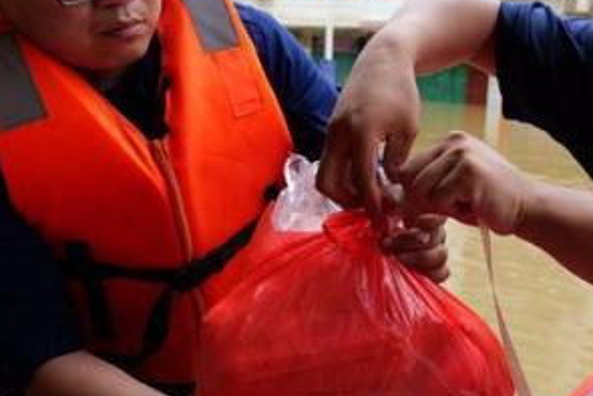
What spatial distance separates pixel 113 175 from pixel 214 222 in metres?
0.20

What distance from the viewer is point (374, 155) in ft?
3.95

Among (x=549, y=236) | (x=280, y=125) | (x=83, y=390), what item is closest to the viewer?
(x=549, y=236)

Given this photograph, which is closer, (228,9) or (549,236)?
(549,236)

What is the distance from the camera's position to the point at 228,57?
1.69 metres

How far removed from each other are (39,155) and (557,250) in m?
0.96

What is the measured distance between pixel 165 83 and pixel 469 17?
63 cm

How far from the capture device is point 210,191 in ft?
5.30

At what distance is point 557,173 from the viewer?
9.31 meters

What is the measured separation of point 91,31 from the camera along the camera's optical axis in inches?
62.3

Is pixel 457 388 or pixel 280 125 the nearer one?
pixel 457 388

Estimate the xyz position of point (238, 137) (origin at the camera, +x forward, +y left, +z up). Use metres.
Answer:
(1.65, 0.11, 0.12)

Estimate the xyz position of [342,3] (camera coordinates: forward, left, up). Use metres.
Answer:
(21.68, -1.24, 5.15)

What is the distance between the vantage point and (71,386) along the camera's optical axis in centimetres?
144

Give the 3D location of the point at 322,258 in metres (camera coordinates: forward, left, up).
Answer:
(1.23, -0.04, -0.09)

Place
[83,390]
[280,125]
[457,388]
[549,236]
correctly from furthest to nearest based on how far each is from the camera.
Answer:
[280,125], [83,390], [457,388], [549,236]

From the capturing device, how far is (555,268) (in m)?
5.67

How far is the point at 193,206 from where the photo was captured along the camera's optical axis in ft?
5.21

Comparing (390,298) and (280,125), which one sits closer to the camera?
(390,298)

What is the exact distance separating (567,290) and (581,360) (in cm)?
105

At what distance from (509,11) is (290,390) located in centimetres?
98

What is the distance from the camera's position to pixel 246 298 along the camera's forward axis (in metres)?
1.26

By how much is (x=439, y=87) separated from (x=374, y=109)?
62.9 feet
